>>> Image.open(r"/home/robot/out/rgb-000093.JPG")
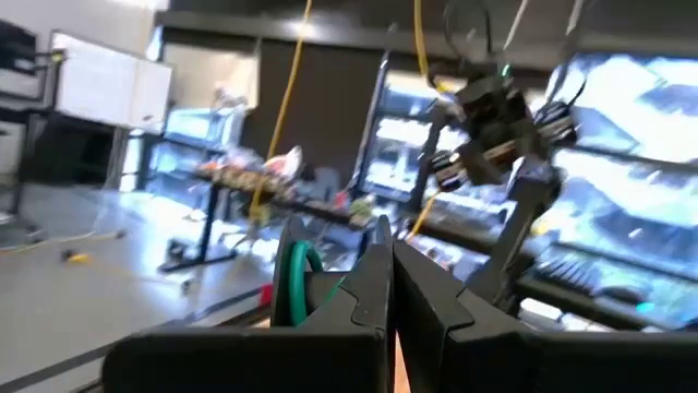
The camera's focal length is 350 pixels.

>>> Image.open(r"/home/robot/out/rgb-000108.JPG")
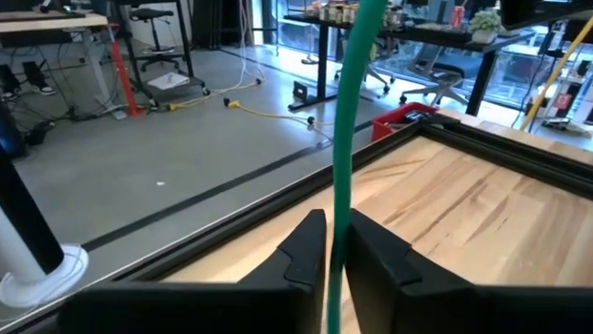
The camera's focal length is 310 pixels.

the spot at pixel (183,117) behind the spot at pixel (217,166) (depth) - 2.3 feet
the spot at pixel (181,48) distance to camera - 13.8 feet
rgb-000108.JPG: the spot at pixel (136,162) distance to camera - 7.0 feet
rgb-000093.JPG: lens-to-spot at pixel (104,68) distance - 12.2 feet
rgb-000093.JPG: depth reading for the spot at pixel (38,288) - 6.8 feet
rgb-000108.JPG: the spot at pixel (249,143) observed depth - 7.8 feet
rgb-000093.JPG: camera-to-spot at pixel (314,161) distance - 12.8 feet
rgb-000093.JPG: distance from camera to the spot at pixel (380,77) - 12.1 feet
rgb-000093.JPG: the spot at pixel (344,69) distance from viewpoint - 12.5 feet
